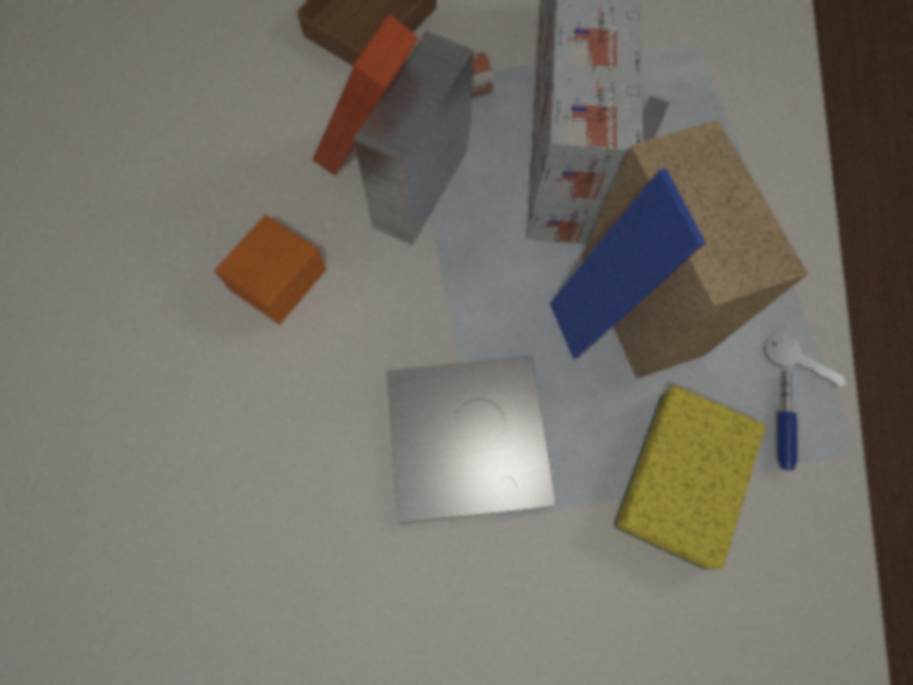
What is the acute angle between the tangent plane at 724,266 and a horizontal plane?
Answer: 0°
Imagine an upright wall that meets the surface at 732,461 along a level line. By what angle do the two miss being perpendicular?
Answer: 0°
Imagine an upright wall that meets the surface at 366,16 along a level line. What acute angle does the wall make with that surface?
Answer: 90°
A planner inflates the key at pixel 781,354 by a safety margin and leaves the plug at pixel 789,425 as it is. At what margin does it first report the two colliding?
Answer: 0.005 metres
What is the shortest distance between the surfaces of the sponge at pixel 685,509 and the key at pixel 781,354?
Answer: 0.054 metres
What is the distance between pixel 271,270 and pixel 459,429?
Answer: 0.166 metres
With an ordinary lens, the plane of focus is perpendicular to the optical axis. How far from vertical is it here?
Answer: 71°
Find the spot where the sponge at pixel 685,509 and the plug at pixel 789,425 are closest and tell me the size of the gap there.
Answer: 0.016 metres
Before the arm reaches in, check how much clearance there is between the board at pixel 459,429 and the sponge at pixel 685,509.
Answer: 0.040 metres
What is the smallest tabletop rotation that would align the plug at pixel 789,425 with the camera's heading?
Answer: 6°
